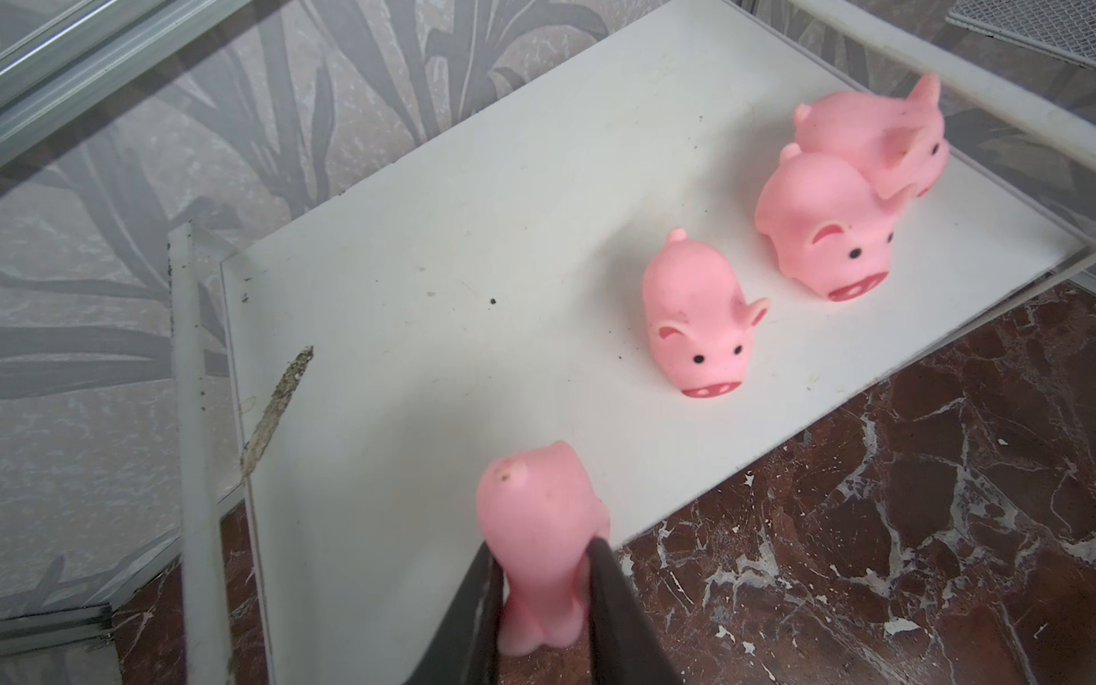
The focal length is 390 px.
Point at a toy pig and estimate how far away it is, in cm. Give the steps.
Position in the image: (702, 319)
Edge pixels: (643, 283), (750, 355)
Span in the image = sqrt((750 - 643)^2 + (355 - 283)^2) = 129 px
Real span: about 3.7 cm
Depth = focal length * real span / span in the image = 390 * 3.7 / 129 = 11.2 cm
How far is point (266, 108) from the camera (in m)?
0.313
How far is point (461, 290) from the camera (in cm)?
16.3
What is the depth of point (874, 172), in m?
0.126
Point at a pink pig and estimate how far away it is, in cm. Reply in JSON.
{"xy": [827, 222], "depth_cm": 11.0}
